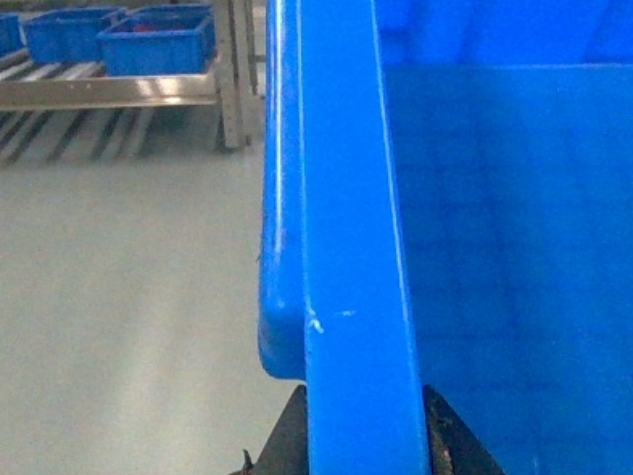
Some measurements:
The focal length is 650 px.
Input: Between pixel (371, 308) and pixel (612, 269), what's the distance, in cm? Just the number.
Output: 22.0
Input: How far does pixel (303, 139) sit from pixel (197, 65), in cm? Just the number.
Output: 203.1
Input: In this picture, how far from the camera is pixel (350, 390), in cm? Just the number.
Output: 8.2
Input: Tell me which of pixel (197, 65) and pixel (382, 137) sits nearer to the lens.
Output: pixel (382, 137)
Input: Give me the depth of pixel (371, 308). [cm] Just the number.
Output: 9.0
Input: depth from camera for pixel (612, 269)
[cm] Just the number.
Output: 27.6
